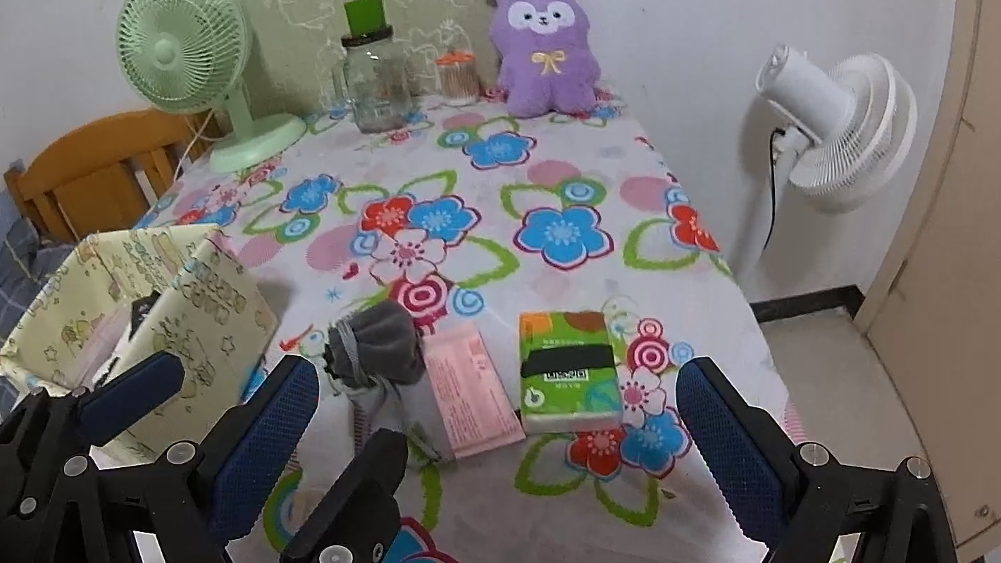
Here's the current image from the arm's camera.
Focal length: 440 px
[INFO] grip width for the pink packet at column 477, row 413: 38 millimetres.
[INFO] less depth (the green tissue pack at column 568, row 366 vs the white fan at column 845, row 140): The green tissue pack.
